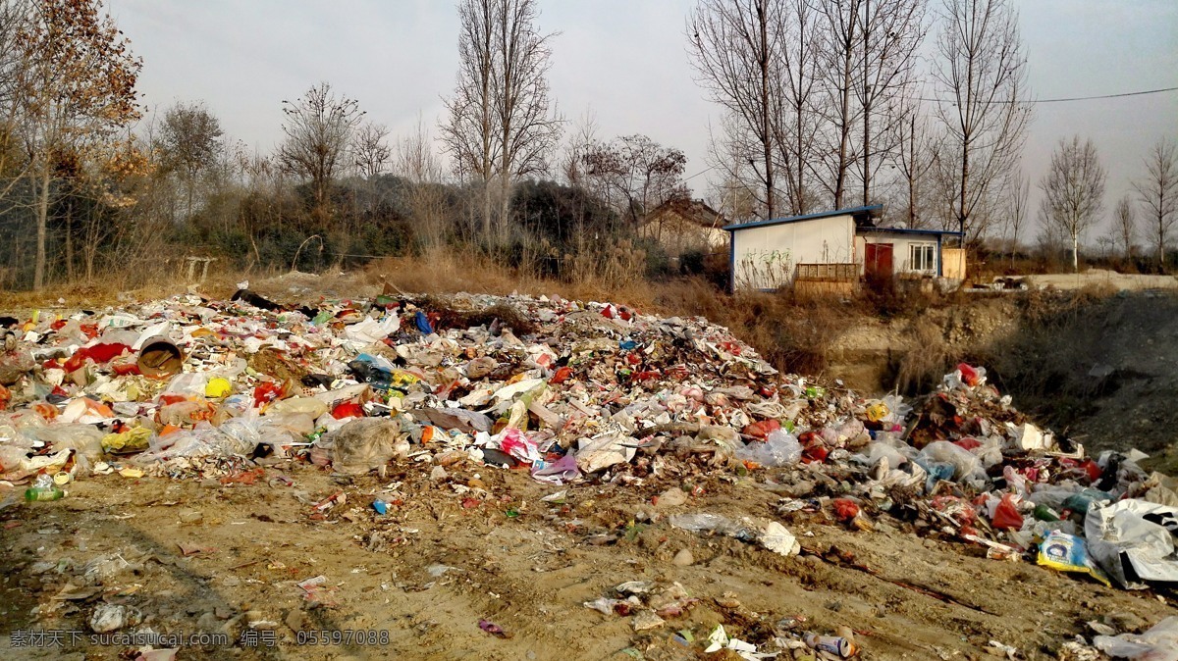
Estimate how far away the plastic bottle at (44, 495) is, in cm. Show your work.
Edge pixels: (24, 494), (64, 494)
Physical size: about 23.4 cm
Size in pixels = 64 - 24 = 40 px
Focal length: about 680 px
Distance = focal length * physical size / size in pixels = 680 * 23.4 / 40 = 397.8 cm
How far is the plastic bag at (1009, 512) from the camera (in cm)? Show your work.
Edge pixels: (1007, 494), (1007, 529)
Physical size: about 23.1 cm
Size in pixels = 529 - 494 = 35 px
Distance = focal length * physical size / size in pixels = 680 * 23.1 / 35 = 448.8 cm
